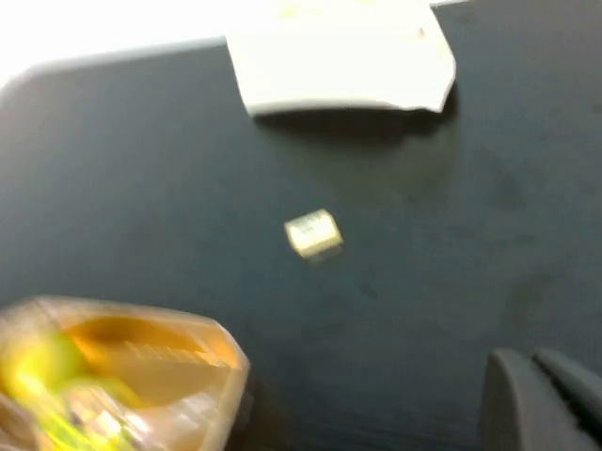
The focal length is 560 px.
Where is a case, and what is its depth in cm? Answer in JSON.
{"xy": [340, 61], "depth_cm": 52.9}
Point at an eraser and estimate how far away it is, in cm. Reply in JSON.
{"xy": [312, 235], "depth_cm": 43.6}
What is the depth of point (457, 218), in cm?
41.3
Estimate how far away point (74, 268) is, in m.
0.475
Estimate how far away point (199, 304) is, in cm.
42.3
